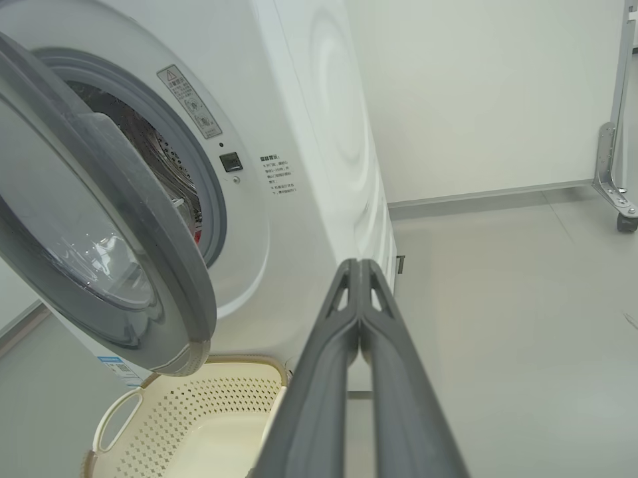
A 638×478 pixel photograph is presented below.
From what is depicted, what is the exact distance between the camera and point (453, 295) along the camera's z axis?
632mm

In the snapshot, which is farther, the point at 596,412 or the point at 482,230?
the point at 482,230

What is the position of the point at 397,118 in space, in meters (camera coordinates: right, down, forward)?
(0.188, -0.288, 0.769)

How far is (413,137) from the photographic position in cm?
78.6

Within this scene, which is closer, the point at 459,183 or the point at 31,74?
the point at 31,74

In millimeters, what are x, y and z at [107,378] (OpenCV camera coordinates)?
(-463, 307, 744)

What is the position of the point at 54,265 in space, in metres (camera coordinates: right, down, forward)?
(-0.356, 0.036, 0.461)

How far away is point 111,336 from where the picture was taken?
16.28 inches

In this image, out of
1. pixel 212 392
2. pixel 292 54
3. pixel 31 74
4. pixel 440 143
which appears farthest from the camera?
pixel 440 143

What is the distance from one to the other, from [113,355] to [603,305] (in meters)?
0.856

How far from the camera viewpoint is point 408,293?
2.219 feet

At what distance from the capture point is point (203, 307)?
27.3 cm

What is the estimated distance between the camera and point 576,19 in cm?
57.4

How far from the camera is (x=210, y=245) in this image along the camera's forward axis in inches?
16.19

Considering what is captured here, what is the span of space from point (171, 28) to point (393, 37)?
0.554m

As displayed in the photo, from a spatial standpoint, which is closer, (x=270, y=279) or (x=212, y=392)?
(x=270, y=279)

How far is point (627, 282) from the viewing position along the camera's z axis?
1.725ft

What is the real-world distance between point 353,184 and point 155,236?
28.2 cm

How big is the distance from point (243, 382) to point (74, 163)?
1.322 ft

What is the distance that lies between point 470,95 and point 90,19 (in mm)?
688

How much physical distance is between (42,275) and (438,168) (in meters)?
0.798

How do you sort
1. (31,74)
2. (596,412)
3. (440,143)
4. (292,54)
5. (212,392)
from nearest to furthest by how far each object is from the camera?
1. (31,74)
2. (292,54)
3. (596,412)
4. (212,392)
5. (440,143)

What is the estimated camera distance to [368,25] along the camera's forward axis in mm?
676
